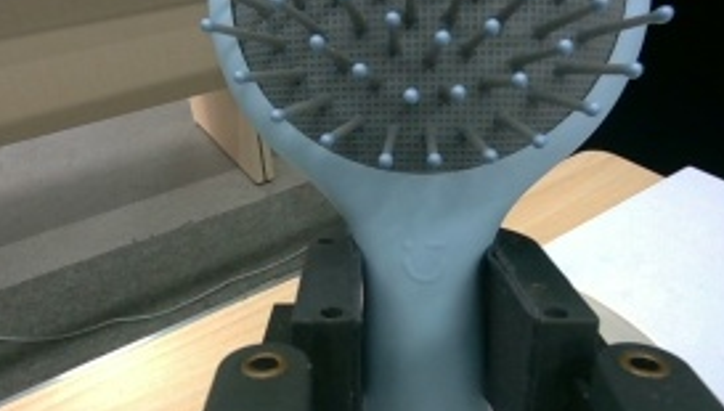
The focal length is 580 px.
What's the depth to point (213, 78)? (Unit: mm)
It's about 1555 millimetres away.
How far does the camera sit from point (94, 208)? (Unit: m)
Somewhere near 1.723 metres.
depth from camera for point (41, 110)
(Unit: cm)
Approximately 135.6 centimetres.
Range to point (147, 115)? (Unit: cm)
Looks like 222.4 centimetres.
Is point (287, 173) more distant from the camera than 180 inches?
No.
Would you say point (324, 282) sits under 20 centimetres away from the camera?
Yes.
